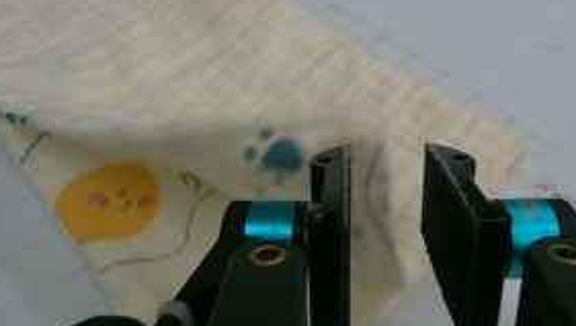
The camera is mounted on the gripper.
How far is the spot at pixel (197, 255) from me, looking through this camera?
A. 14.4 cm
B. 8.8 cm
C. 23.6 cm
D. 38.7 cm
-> A
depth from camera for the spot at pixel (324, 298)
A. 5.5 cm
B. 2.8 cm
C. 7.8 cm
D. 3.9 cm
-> C
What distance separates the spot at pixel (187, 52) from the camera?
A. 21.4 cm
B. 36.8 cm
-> A
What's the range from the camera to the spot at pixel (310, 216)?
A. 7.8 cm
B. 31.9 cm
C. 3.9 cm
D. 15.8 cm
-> A
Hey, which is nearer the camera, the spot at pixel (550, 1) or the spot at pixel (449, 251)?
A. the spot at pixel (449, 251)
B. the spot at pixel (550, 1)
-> A
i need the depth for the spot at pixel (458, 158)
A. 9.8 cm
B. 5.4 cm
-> A
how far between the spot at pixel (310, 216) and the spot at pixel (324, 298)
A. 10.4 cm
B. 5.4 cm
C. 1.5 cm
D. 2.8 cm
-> C
